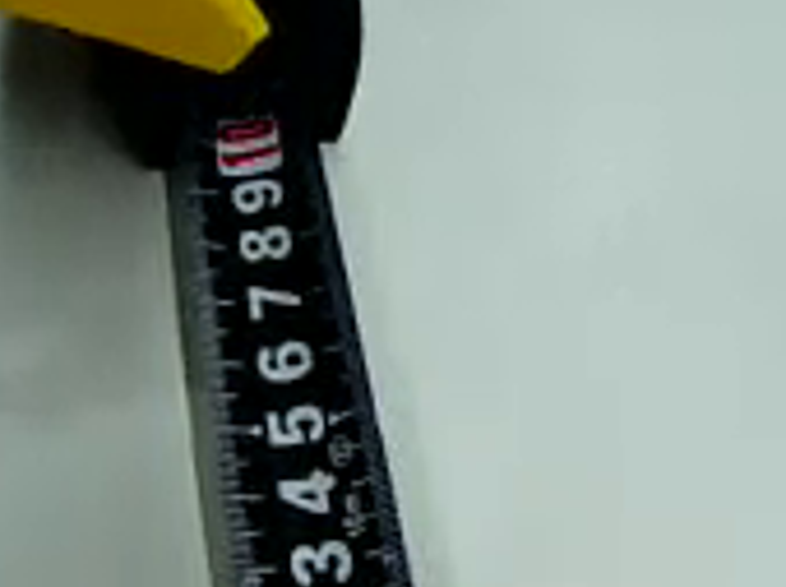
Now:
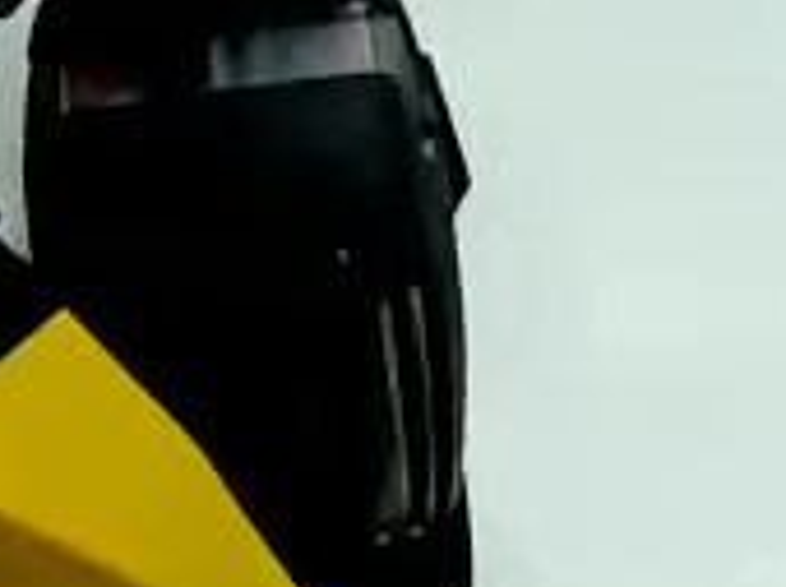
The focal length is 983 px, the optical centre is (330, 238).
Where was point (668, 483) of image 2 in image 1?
[549, 40]
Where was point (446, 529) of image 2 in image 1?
out of view
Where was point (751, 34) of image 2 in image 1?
out of view
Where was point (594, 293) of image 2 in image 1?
out of view
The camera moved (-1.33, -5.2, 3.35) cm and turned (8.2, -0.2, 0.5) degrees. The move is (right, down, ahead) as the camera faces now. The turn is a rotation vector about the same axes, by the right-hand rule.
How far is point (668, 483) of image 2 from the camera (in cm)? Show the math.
Same point in image 1: (549, 40)
Lens distortion: too large to triangulate
Depth ≈ 15.2 cm
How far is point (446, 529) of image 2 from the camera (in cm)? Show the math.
Same point in image 1: out of view, so can't triangulate
Depth ≈ 11.3 cm
